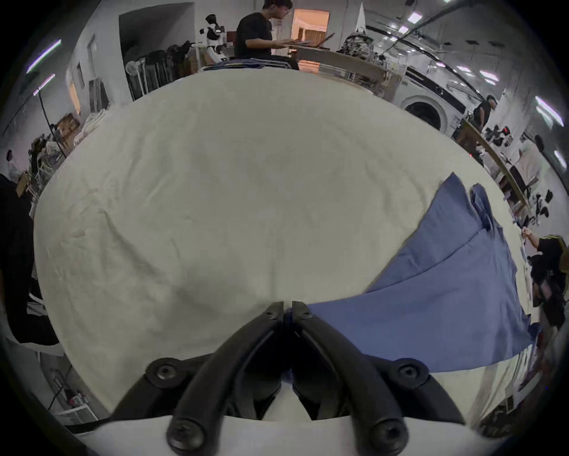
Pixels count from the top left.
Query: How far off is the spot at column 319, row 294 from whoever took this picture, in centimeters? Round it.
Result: 13 centimeters
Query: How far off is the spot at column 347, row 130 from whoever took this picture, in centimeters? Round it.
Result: 26 centimeters
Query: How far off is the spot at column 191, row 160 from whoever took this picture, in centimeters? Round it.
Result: 18 centimeters
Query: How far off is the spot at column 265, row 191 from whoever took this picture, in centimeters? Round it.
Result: 17 centimeters
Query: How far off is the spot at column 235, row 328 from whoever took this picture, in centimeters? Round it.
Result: 11 centimeters
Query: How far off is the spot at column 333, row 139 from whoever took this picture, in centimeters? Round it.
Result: 23 centimeters
